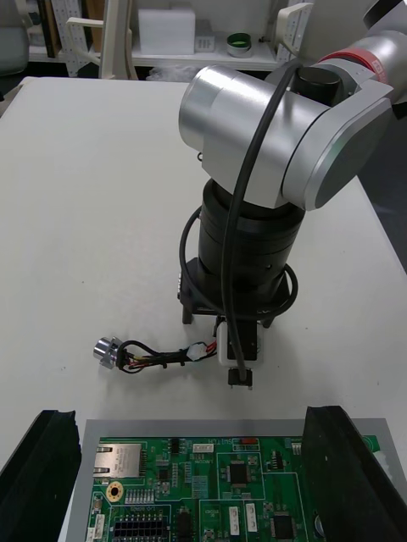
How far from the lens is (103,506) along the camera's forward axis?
175 millimetres

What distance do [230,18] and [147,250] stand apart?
2592 mm

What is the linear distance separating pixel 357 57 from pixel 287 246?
0.15m

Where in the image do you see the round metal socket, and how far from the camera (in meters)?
[105, 351], 0.367 meters

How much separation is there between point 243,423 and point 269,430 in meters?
0.02

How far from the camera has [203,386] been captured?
0.38 meters

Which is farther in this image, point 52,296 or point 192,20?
point 192,20

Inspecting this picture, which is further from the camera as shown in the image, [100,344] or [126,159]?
[126,159]

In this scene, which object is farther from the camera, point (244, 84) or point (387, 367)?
point (387, 367)

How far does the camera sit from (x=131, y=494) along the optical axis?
0.18m

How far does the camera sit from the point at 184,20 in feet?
7.10

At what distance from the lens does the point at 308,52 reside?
1.59 metres

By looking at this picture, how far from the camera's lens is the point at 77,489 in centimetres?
18.0

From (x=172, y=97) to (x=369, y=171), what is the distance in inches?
67.99

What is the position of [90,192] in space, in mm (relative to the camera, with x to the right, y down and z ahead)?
(-186, -130, 560)

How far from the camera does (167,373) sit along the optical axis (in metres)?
0.39

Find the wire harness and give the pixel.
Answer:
(162, 356)

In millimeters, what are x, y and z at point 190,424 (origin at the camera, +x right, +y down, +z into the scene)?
(-6, 96, 204)

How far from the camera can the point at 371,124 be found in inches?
8.05
